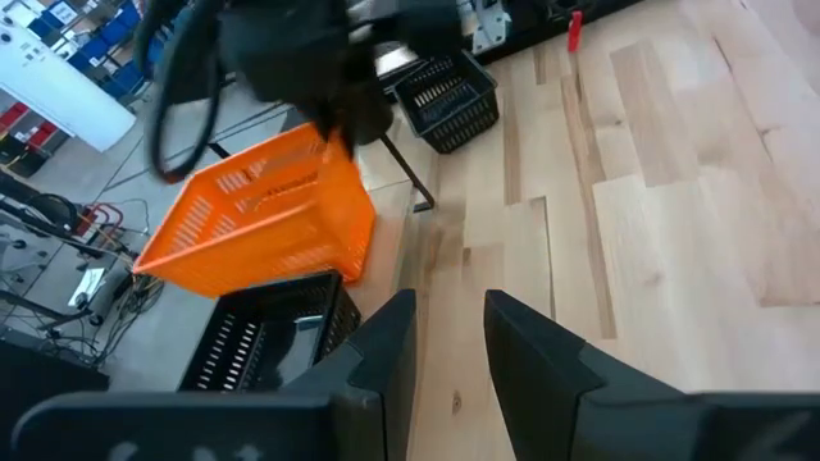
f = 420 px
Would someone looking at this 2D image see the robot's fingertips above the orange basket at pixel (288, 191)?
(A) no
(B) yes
A
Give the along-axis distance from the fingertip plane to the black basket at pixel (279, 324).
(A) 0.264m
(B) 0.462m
A
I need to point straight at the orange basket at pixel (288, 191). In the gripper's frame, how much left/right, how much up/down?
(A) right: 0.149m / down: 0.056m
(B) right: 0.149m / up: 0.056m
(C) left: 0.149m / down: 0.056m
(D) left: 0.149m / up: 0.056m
C
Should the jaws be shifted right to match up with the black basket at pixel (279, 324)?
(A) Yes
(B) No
B
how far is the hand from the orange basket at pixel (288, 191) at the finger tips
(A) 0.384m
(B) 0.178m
A
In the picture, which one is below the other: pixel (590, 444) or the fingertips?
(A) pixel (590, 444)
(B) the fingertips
A
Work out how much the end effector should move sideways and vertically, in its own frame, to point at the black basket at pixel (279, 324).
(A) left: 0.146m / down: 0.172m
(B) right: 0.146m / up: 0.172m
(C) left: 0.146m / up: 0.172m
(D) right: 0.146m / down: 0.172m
A
